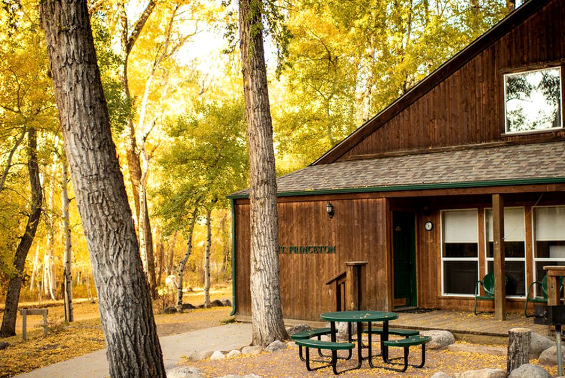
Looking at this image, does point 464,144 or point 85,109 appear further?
point 464,144

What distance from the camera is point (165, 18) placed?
24610mm

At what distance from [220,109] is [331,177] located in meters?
7.93

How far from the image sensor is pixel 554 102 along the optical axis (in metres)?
13.3

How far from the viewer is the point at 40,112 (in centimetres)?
1568

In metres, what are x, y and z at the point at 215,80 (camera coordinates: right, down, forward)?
(-3.13, -5.12, 31.87)

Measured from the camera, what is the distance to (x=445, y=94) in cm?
1467

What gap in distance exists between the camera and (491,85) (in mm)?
14104

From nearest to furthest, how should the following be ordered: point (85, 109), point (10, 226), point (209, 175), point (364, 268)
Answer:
1. point (85, 109)
2. point (364, 268)
3. point (10, 226)
4. point (209, 175)

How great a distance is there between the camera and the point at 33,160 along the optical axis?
54.8 feet

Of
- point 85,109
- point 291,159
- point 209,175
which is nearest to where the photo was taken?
point 85,109

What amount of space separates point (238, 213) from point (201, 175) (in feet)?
21.1

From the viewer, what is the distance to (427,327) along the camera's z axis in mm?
11489

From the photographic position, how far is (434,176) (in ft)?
41.5

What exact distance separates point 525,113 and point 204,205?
36.2 feet

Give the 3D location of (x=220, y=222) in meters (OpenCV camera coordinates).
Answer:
(-3.70, 2.03, 40.46)

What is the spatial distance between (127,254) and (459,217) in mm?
9449

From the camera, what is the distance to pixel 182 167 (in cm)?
2162

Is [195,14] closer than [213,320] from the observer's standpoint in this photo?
No

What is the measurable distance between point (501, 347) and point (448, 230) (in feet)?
13.1

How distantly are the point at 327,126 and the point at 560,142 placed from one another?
1252 centimetres

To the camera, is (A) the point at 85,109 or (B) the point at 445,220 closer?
(A) the point at 85,109

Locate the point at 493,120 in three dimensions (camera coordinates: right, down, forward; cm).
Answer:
(449, -145, 1408)
